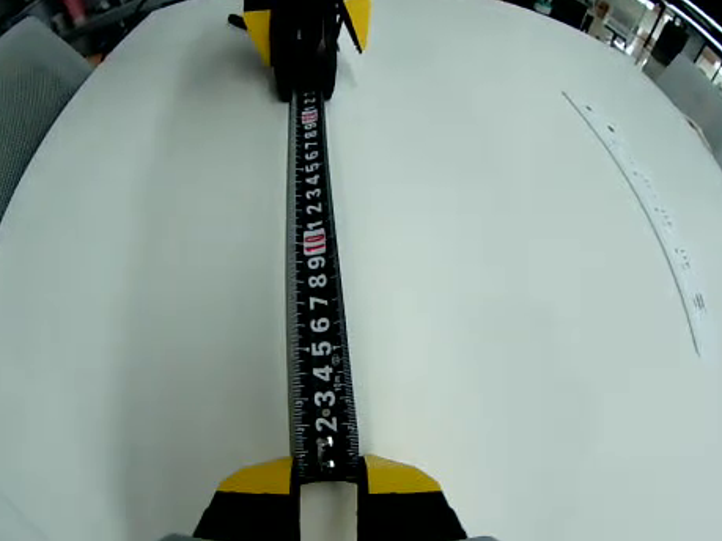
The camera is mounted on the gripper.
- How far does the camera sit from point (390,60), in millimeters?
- about 266 mm
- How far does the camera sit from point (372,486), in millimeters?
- about 79 mm
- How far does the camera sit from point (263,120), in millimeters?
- about 210 mm
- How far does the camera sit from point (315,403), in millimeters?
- about 115 mm
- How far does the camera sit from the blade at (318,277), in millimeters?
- about 140 mm
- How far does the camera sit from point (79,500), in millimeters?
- about 89 mm
